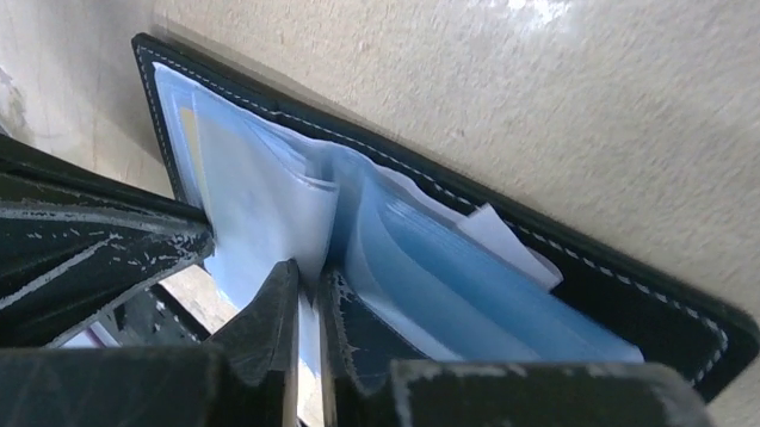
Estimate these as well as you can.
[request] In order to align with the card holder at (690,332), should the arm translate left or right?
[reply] right
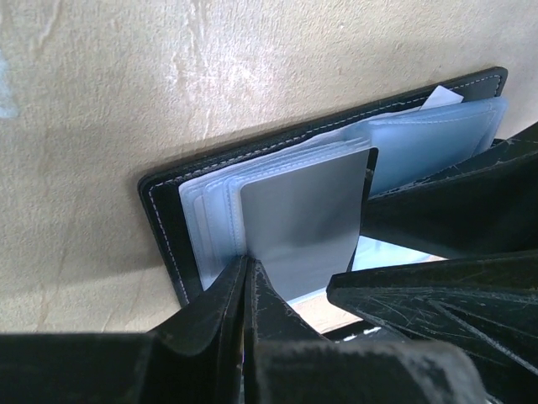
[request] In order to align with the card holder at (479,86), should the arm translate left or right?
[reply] right
